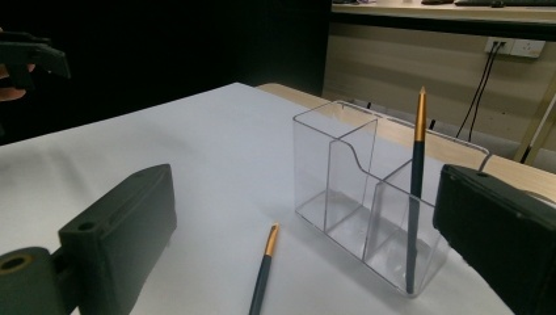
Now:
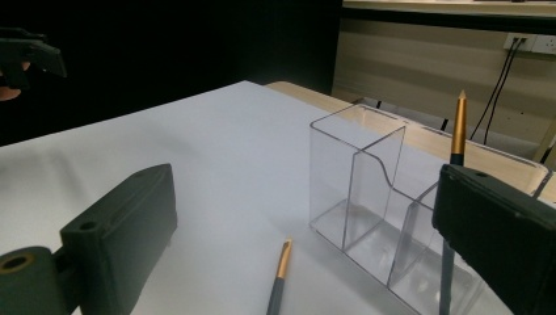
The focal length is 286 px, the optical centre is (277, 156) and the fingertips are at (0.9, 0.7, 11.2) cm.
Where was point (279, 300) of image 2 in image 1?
[267, 274]
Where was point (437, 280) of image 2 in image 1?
[404, 253]
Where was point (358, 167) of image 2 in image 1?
[334, 154]
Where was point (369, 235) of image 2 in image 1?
[348, 219]
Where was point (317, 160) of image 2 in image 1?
[300, 150]
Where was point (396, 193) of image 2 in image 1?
[370, 178]
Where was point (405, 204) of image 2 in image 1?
[374, 184]
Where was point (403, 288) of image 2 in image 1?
[376, 262]
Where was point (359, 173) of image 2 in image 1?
[336, 160]
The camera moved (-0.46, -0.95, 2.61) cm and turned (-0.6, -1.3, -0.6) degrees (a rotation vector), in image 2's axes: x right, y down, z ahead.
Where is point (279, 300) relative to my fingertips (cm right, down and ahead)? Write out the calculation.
Same point in image 1: (267, 274)
Lens distortion: small
Corrected for the turn = (267, 274) rotated by (0.6, 1.3, 0.6) degrees = (272, 270)
Shift in y = 270 − 300 = -30 px
Pixels from centre = 270 − 156 = 114 px
Depth = (focal length × move down − pixels from centre × move ahead) / shift = (286 × (-0.95) − 114 × 2.61) / (-30) = (-271.7 − 297.54) / (-30) = -569.24 / (-30) = 19.0 cm
Right of the camera = (x − centre x) × depth / focal length = (279 − 277) × 19.0 / 286 = 0.1 cm
Down from the camera = (y − centre y) × depth / focal length = (300 − 156) × 19.0 / 286 = 9.6 cm
From the fingertips = (right, down, depth) − fingertips = (0.1, 9.6, 19.0) − (0.9, 0.7, 11.2) = (-0.8, 8.9, 7.8) cm
Between the fingers? no
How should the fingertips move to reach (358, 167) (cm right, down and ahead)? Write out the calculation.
Same point in image 1: (334, 154)
Lens distortion: small
Corrected for the turn = (334, 154) rotated by (0.6, 1.3, 0.6) degrees = (341, 152)
Shift in x = 341 − 358 = -17 px
Pixels from centre = 341 − 277 = 64 px
Depth = (focal length × move right − pixels from centre × move ahead) / shift = (286 × (-0.46) − 64 × 2.61) / (-17) = (-131.56 − 167.04) / (-17) = -298.6 / (-17) = 17.6 cm
Right of the camera = (x − centre x) × depth / focal length = (358 − 277) × 17.6 / 286 = 5.0 cm
Down from the camera = (y − centre y) × depth / focal length = (167 − 156) × 17.6 / 286 = 0.7 cm
From the fingertips = (right, down, depth) − fingertips = (5.0, 0.7, 17.6) − (0.9, 0.7, 11.2) = (4.1, 0.0, 6.4) cm
Between the fingers? no
